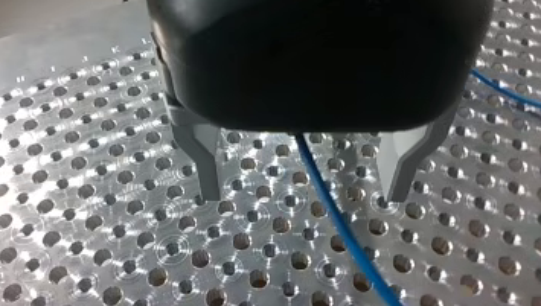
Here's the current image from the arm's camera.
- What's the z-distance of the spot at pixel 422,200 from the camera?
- About 8.7 inches
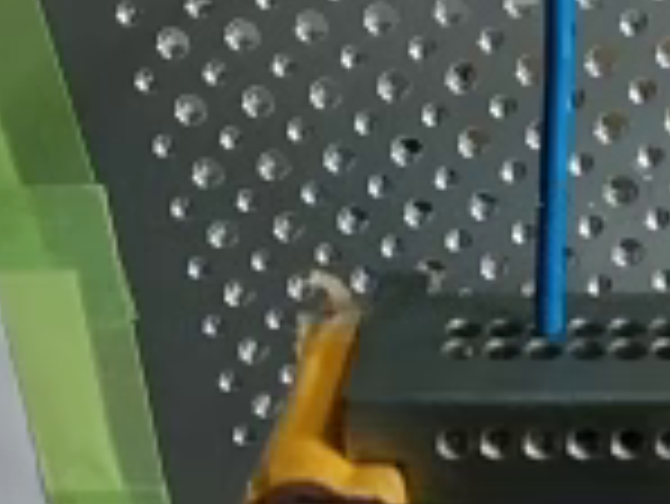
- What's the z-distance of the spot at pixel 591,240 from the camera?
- About 15.6 inches
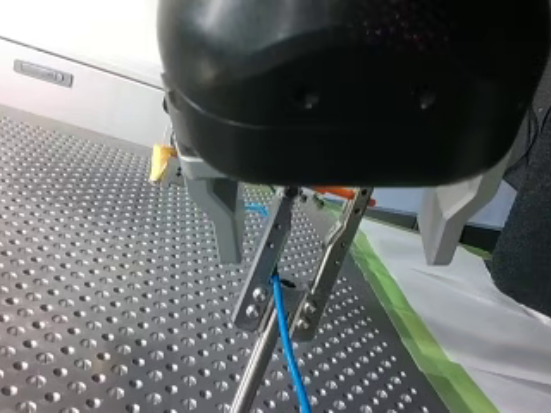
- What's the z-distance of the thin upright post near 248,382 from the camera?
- About 7.7 inches
